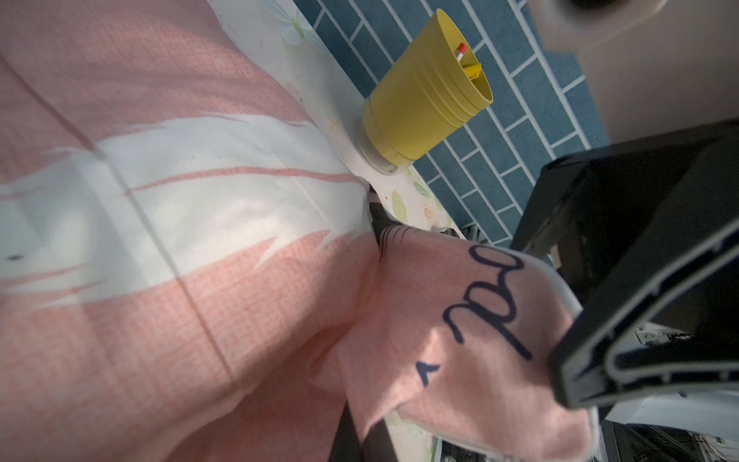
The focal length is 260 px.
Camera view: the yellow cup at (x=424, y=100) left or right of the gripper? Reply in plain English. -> To line up with the yellow cup at (x=424, y=100), the gripper must shift right.
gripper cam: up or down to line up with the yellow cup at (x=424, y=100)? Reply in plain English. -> Per the wrist feed, pointing the jaws at the yellow cup at (x=424, y=100) needs a move up.
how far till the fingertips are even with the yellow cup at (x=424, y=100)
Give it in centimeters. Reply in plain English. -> Ignoring sideways offset, the yellow cup at (x=424, y=100) is ahead of the fingertips along the approach axis by 28 cm.
